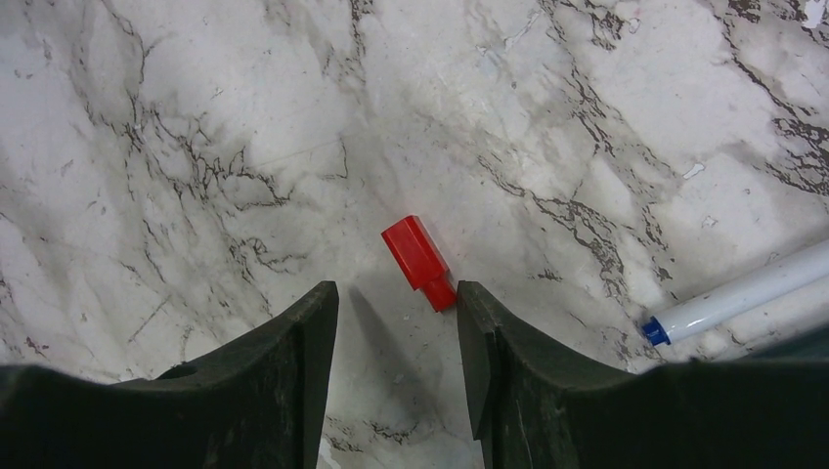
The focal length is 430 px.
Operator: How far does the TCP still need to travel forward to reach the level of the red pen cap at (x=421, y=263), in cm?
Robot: ~0.7 cm
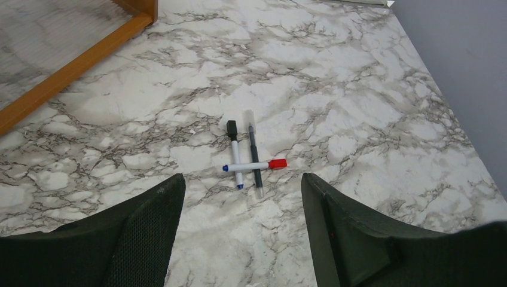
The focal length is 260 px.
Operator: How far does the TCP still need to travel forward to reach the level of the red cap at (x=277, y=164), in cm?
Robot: ~14.8 cm
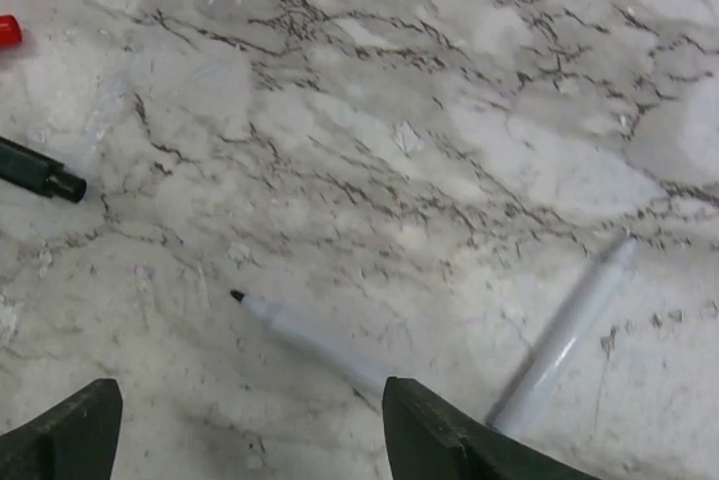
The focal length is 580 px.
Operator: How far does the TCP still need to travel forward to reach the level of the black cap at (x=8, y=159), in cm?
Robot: ~7.6 cm
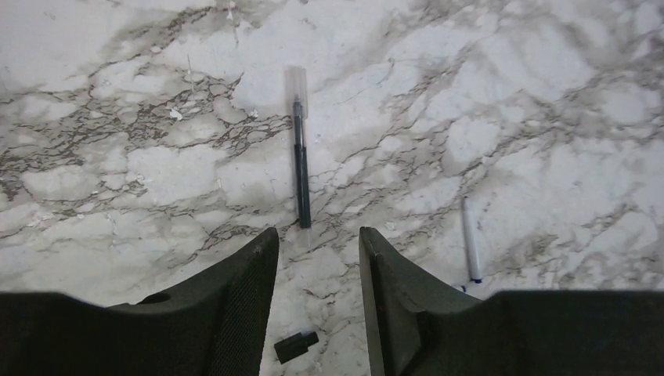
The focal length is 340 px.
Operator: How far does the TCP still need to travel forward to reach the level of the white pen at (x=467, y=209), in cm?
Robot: ~11.1 cm
